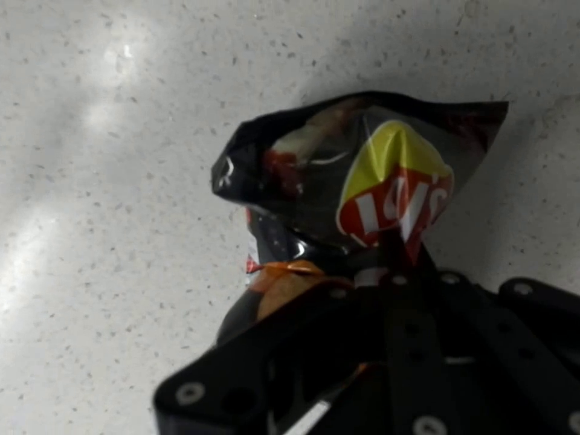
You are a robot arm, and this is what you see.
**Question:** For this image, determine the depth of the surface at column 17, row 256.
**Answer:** 0.213 m

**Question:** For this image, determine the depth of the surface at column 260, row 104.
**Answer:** 0.190 m

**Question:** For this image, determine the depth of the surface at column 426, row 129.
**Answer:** 0.147 m

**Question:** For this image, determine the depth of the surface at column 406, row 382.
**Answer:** 0.079 m

